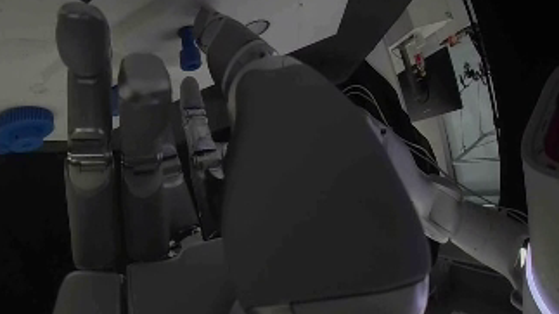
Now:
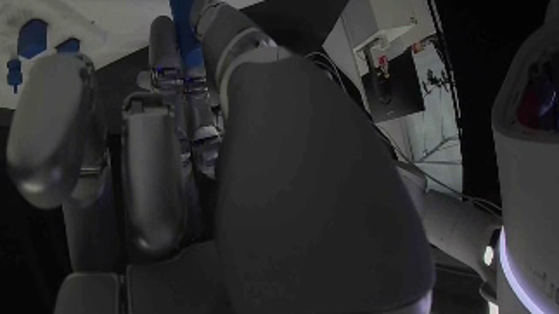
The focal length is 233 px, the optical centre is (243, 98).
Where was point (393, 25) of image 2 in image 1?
[429, 21]
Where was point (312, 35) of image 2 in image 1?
[354, 60]
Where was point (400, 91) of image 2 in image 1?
[437, 88]
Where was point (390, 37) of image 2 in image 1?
[425, 33]
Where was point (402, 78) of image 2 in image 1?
[438, 74]
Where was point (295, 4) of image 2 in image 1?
[344, 38]
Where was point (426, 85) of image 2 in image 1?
[463, 79]
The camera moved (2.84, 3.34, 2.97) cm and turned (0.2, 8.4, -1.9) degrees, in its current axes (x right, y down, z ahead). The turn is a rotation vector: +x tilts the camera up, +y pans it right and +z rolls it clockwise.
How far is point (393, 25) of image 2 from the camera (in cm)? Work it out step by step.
Same point in image 1: (429, 21)
Lens distortion: too large to triangulate
Depth ~ 140.2 cm
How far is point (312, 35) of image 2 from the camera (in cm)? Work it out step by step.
Same point in image 1: (354, 60)
Lens distortion: too large to triangulate
Depth ~ 39.5 cm
